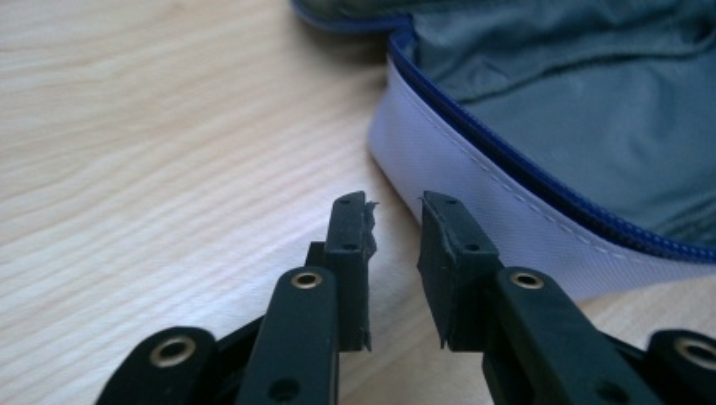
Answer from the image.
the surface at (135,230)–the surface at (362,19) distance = 12 centimeters
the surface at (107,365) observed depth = 10 centimeters
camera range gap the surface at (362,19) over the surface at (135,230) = 4 centimeters
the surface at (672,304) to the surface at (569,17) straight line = 13 centimeters
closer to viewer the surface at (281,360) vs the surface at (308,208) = the surface at (281,360)
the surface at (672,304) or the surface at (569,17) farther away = the surface at (569,17)
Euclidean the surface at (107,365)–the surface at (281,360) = 8 centimeters
